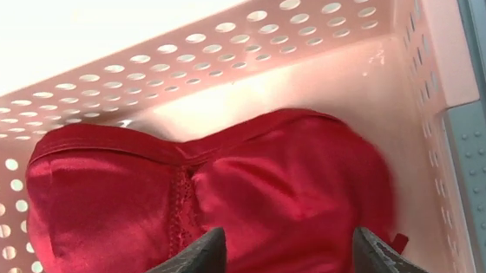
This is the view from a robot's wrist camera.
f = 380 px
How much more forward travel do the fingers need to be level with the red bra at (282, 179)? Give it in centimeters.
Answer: Around 4.6 cm.
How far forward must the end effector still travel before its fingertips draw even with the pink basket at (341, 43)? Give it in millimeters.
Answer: Around 114 mm.
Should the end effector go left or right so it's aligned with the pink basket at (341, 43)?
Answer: Right.
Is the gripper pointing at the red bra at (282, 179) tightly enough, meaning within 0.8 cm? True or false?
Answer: False.
